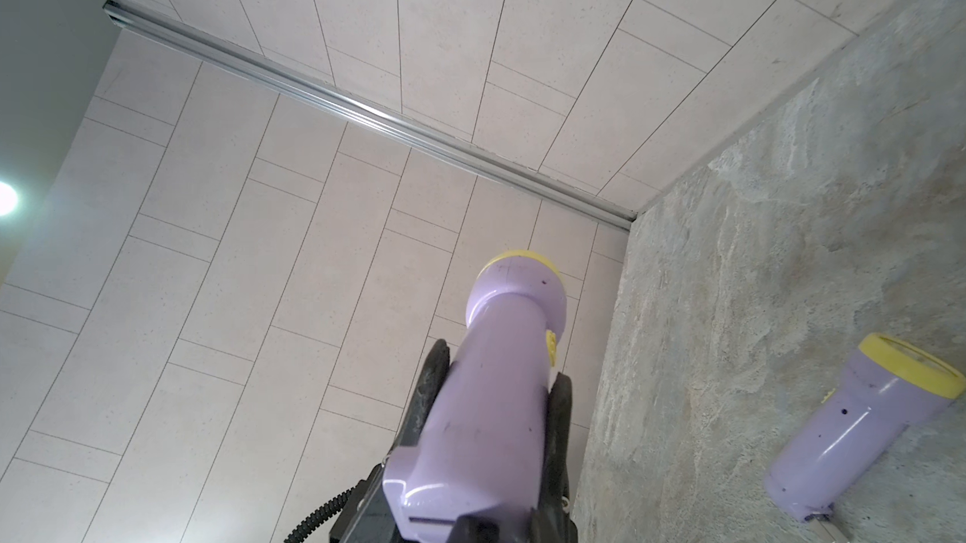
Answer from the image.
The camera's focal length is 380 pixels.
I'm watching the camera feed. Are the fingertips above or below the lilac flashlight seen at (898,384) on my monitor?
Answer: below
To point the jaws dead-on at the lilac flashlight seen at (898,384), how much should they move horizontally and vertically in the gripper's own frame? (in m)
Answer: 0.228 m right, 0.046 m down
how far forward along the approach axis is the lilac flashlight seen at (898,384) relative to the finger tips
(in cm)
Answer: 11.8 cm
